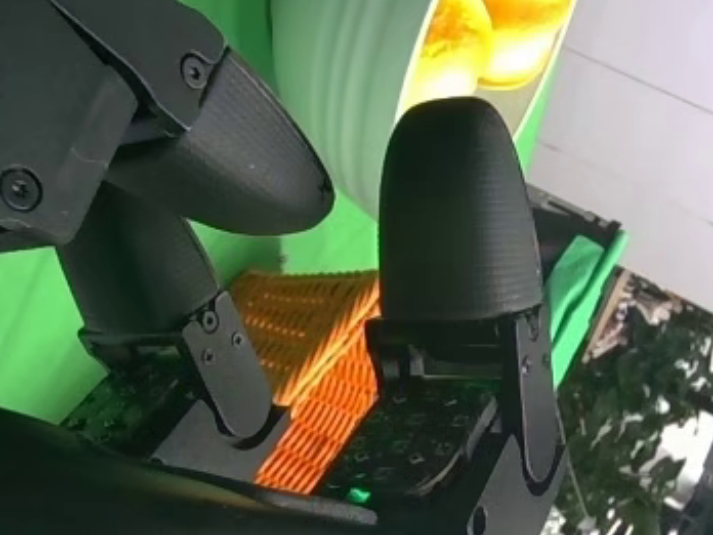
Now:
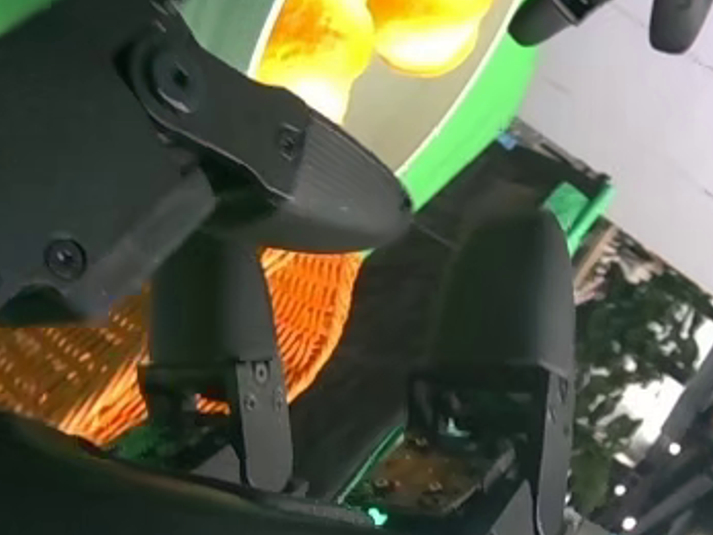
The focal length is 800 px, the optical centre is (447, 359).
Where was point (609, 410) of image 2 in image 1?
[650, 455]
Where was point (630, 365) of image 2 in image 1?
[663, 406]
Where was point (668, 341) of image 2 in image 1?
[698, 376]
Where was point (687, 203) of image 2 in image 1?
[695, 238]
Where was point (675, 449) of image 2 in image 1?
out of view
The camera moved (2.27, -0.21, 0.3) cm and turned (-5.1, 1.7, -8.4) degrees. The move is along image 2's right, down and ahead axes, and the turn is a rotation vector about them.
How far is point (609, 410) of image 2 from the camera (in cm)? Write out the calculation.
In image 1: (650, 455)
Lens distortion: small
Without the rotation = (650, 455) rotated by (5.1, -1.7, 8.4) degrees = (613, 410)
Disparity in x = 613 - 609 = 4 px, too small to triangulate
Depth ≈ 473.1 cm
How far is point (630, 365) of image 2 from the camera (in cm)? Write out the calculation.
In image 1: (663, 406)
Lens distortion: small
Without the rotation = (663, 406) rotated by (5.1, -1.7, 8.4) degrees = (633, 364)
Disparity in x = 633 - 630 = 3 px, too small to triangulate
Depth ≈ 462.9 cm
